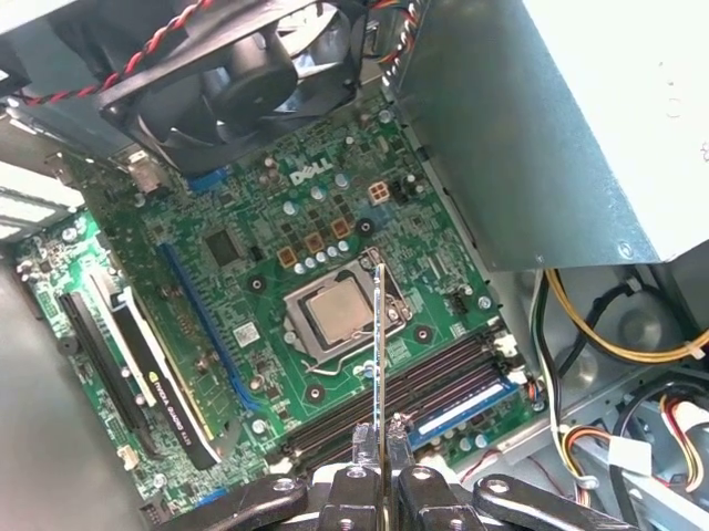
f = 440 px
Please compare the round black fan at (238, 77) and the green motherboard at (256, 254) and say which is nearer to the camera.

The round black fan

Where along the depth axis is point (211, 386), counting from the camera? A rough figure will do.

0.22 metres

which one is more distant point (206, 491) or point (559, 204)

Point (206, 491)

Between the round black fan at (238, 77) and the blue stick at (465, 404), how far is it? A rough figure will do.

0.21 metres

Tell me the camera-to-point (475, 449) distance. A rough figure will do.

0.27 metres

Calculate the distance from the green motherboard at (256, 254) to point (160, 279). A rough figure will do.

0.06 metres

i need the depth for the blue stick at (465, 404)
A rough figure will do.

0.25 metres

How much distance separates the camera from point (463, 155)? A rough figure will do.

0.23 metres

